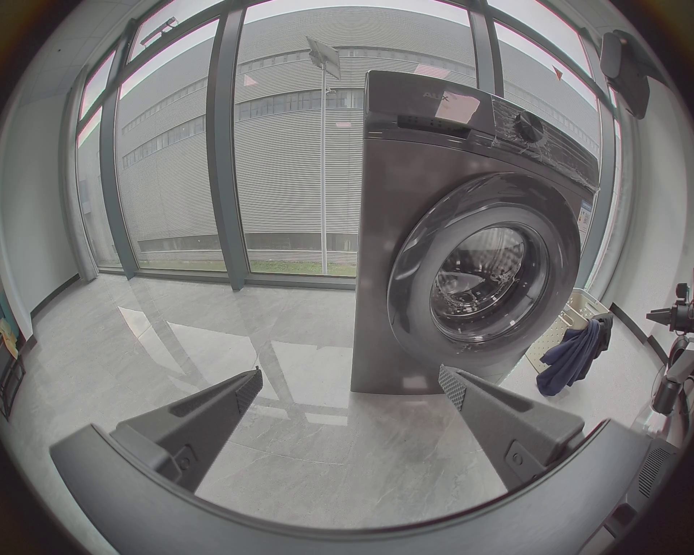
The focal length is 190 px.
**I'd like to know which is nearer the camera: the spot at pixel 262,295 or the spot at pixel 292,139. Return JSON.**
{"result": "spot at pixel 292,139"}

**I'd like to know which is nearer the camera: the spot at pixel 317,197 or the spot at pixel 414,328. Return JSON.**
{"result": "spot at pixel 414,328"}

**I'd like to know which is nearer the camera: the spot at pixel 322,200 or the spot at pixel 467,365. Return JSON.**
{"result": "spot at pixel 467,365"}

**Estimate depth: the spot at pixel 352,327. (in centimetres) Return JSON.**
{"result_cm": 90.9}

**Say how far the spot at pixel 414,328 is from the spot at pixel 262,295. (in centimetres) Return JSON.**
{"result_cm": 101.1}

